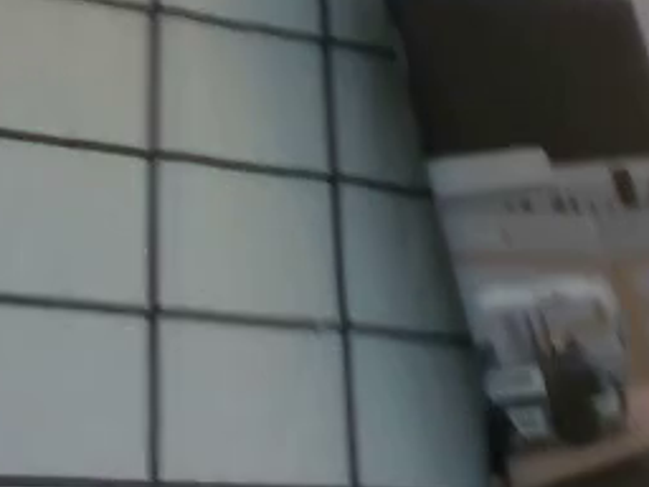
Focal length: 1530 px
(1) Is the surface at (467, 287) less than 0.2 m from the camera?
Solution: no
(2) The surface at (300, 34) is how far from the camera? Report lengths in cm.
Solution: approx. 40.9 cm
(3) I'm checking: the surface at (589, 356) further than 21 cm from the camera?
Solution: yes
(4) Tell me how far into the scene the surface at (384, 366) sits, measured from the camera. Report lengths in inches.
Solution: approx. 15.1 in
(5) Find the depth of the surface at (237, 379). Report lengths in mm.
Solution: approx. 362 mm
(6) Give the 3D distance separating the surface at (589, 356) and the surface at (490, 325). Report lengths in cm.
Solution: approx. 3.0 cm
